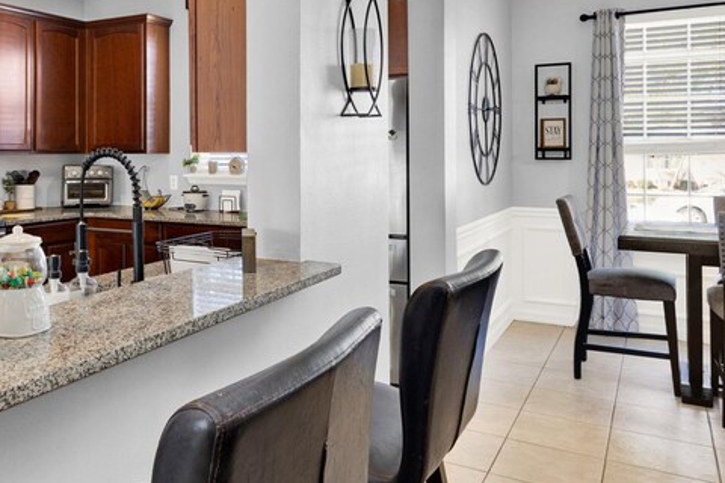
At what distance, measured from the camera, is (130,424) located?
1370mm

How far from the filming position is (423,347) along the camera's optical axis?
1.22 m

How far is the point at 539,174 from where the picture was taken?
5.00 meters

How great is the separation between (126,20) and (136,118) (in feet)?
2.37

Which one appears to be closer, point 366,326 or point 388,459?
point 366,326

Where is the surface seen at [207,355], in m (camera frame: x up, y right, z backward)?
(-0.29, -0.39, -1.59)

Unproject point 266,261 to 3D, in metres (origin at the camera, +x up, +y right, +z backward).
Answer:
(-0.06, -0.29, -1.94)

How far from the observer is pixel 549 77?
4.88 meters

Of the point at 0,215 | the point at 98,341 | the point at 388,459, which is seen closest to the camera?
the point at 98,341

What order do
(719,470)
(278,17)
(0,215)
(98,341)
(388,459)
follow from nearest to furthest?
(98,341), (388,459), (278,17), (719,470), (0,215)

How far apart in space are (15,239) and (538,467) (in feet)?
7.50

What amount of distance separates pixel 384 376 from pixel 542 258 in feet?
9.54

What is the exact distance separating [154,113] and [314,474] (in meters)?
4.39

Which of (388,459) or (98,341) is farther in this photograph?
(388,459)

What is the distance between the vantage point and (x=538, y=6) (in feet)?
16.0

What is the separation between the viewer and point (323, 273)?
1847 millimetres

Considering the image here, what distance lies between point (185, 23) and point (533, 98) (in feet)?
8.94

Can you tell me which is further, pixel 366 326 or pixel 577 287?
pixel 577 287

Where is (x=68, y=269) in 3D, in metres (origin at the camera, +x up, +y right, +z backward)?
(-0.20, -2.05, -4.37)

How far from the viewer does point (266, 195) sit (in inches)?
77.2

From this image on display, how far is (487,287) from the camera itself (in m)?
1.42

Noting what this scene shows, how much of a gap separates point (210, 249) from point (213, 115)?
540mm

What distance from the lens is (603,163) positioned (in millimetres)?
4634
